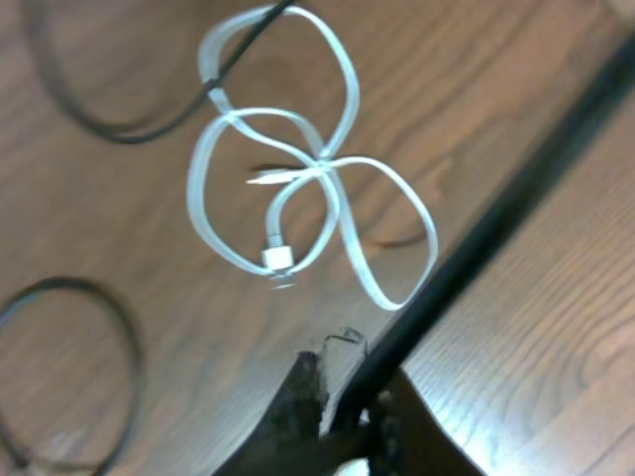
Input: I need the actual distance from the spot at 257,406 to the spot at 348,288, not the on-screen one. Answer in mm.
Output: I get 102 mm.
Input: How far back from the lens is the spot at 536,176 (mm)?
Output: The spot at 536,176 sits about 293 mm away.
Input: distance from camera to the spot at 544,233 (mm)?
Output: About 296 mm from the camera.
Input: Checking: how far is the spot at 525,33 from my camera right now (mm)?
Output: Maybe 285 mm.
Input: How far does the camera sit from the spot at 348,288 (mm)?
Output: About 292 mm.
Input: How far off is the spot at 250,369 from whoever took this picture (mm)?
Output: Maybe 293 mm.
